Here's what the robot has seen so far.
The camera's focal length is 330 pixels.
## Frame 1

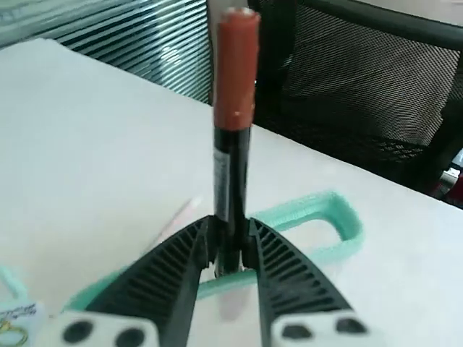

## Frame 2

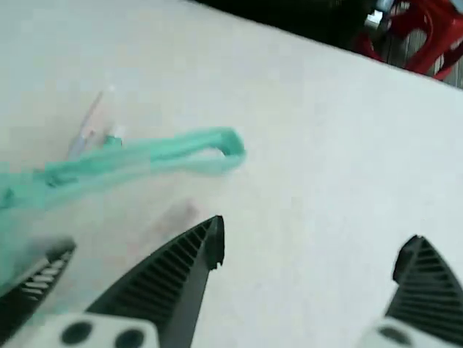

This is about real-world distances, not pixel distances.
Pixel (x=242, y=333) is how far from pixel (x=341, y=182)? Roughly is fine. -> The Euclidean distance from pixel (x=341, y=182) to pixel (x=242, y=333) measures 8 inches.
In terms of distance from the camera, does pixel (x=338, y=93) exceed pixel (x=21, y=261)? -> Yes.
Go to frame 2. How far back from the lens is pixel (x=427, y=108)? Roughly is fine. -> The estimated depth of pixel (x=427, y=108) from the camera is 17 inches.
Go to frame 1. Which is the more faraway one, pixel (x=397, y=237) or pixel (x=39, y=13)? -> Of pixel (x=397, y=237) and pixel (x=39, y=13), the one sitting further away is pixel (x=39, y=13).
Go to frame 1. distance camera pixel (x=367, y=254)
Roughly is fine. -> The picture puts pixel (x=367, y=254) at a depth of 14 inches.
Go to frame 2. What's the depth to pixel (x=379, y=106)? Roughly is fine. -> Pixel (x=379, y=106) has a depth from the camera of 17 inches.
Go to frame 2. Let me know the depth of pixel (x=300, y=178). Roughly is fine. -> The camera sees pixel (x=300, y=178) at a depth of 15 inches.
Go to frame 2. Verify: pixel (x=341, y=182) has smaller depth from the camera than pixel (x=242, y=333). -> No.
